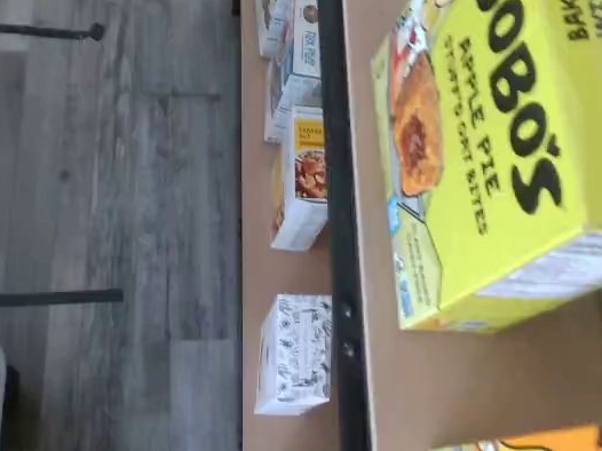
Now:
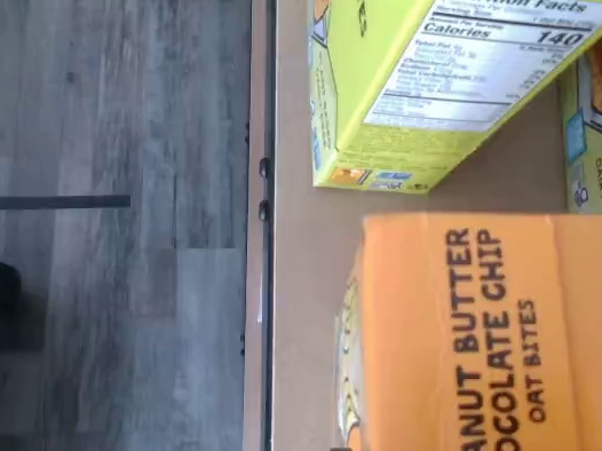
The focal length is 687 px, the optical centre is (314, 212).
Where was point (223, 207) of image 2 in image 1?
[215, 299]
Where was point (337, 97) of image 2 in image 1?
[440, 268]
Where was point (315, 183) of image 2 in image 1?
[402, 327]
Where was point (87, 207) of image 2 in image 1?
[81, 302]
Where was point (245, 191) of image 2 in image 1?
[237, 281]
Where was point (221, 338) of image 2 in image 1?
[216, 431]
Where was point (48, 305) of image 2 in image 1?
[42, 403]
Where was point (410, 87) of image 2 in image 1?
[525, 277]
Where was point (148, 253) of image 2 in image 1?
[142, 347]
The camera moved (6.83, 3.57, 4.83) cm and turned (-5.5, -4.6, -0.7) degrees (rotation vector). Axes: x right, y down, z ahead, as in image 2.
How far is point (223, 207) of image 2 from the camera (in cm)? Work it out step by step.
In image 1: (215, 299)
Lens distortion: small
Without the rotation = (215, 299) rotated by (5.5, 4.6, 0.7) degrees = (271, 231)
Disparity in x = 271 − 223 = 48 px
Pixels from centre = 271 − 314 = -43 px
Depth = (focal length × move right − pixels from centre × move ahead) / disparity = (687 × 6.83 − (-43) × 4.83) / 48 = (4692.21 − (-207.69)) / 48 = 4899.9 / 48 = 102.1 cm
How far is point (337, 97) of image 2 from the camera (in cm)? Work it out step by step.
In image 1: (440, 268)
Lens distortion: small
Without the rotation = (440, 268) rotated by (5.5, 4.6, 0.7) degrees = (497, 204)
Disparity in x = 497 − 337 = 160 px
Pixels from centre = 497 − 314 = 183 px
Depth = (focal length × move right − pixels from centre × move ahead) / disparity = (687 × 6.83 − 183 × 4.83) / 160 = (4692.21 − 883.89) / 160 = 3808.32 / 160 = 23.8 cm
